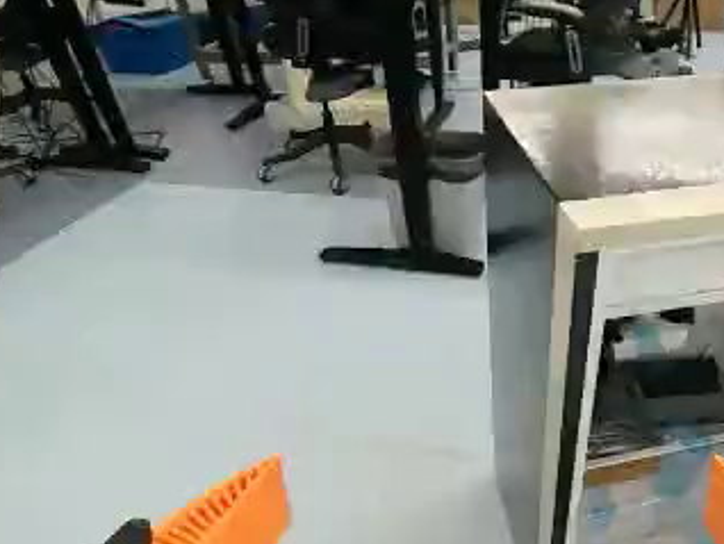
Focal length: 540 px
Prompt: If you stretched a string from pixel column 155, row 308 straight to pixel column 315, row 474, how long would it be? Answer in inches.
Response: about 36.6in

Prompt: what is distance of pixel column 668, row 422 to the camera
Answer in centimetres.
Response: about 65.8cm

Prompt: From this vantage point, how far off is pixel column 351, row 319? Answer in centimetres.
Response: about 168.2cm

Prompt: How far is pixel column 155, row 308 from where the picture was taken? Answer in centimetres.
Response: about 191.0cm

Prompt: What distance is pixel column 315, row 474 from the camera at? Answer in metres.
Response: about 1.209m

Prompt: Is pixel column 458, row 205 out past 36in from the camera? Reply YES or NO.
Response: YES

